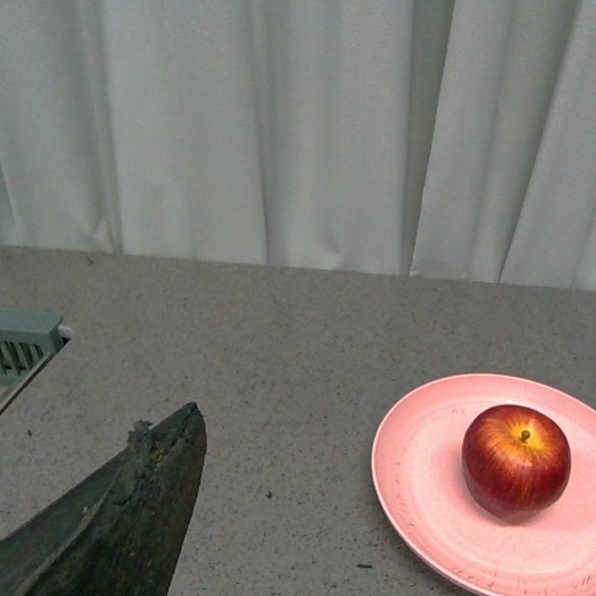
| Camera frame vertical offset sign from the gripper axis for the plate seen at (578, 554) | down |
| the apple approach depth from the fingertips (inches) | 7.9 |
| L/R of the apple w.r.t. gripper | right |
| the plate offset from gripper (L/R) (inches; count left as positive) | -5.5 |
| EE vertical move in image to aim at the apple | down |
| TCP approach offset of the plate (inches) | 6.7 |
